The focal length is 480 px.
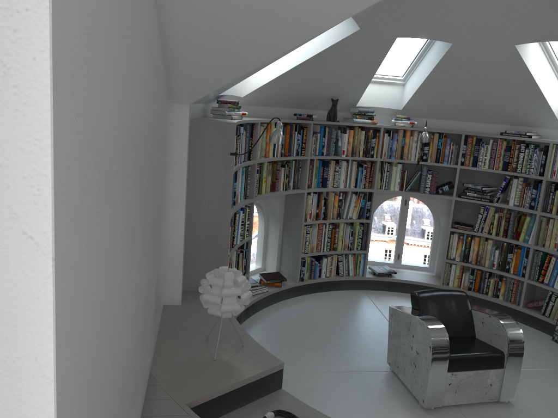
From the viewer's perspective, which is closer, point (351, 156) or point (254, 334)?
point (254, 334)

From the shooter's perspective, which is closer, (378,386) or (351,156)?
(378,386)

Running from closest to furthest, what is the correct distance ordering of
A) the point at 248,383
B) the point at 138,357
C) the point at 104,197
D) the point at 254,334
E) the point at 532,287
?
the point at 104,197, the point at 138,357, the point at 248,383, the point at 254,334, the point at 532,287

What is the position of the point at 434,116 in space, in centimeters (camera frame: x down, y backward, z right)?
(-95, -591, 190)

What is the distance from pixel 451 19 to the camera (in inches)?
174

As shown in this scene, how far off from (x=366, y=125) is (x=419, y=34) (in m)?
1.29

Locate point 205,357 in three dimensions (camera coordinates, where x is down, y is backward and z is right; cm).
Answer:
(98, -291, -45)

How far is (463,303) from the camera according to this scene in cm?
422

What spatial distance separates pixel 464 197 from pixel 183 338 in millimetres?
3896

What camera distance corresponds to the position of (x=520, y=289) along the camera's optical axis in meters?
5.45

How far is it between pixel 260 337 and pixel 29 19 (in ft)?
13.9

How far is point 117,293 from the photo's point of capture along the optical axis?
4.87 feet

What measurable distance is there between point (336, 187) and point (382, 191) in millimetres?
577

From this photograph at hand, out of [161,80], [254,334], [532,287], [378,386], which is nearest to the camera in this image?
[161,80]

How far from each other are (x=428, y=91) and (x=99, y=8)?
493 centimetres

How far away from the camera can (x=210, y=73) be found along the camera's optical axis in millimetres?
2855

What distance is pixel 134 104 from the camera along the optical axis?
5.35 feet

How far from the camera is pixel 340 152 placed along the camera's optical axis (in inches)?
220

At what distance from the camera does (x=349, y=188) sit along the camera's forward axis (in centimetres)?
575

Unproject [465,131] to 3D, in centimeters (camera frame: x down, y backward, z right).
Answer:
(-76, -580, 223)

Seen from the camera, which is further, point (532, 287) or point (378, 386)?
point (532, 287)

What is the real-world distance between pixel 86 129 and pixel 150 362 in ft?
6.69

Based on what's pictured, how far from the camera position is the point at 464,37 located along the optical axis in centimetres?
460
